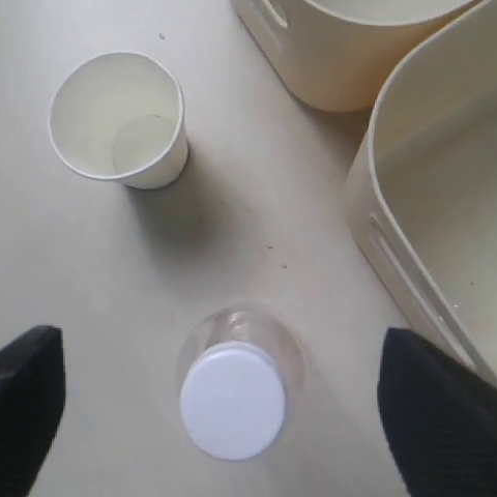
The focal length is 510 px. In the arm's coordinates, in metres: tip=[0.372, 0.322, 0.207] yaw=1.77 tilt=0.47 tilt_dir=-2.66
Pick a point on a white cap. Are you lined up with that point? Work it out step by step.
White cap: pixel (231, 400)
Spot straight below the gripper: (265, 306)
Error right in the image ≈ -0.005 m
Error up in the image ≈ -0.025 m
Image right, in the arm's axes = (cos(yaw), sin(yaw)) = (cos(1.77), sin(1.77)) = (-0.198, 0.980)
Image up, in the arm's axes = (-sin(yaw), cos(yaw)) = (-0.980, -0.198)
Move = error right · image right + error up · image up = -0.005 · (-0.198, 0.980) + (-0.025) · (-0.980, -0.198) = (0.025, 0.000) m
New position = tip + move = (0.372, 0.322) + (0.025, 0.000) = (0.397, 0.322) m
Length of the move = √(0.025² + 0.000²) = 0.025 m
Lined up (within 0.02 m)? 0.025 ≥ 0.02, so no
